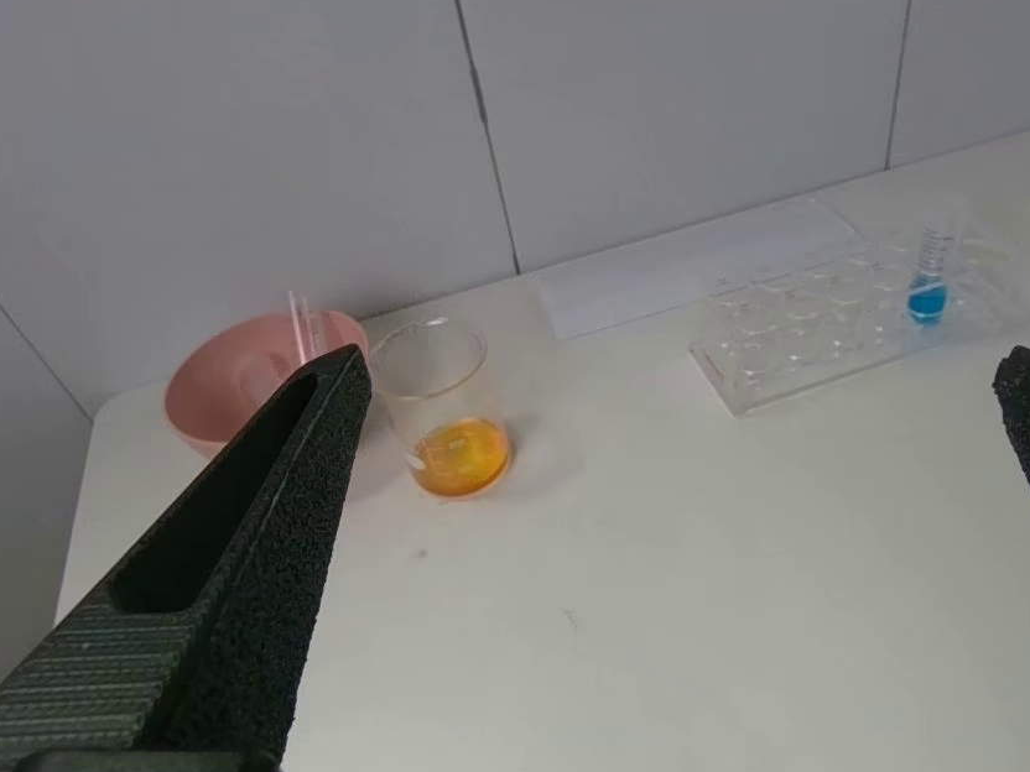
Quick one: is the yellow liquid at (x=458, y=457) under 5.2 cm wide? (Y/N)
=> N
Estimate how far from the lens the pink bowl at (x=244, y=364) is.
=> About 62.9 cm.
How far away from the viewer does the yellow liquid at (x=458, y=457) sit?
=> Approximately 55.6 cm.
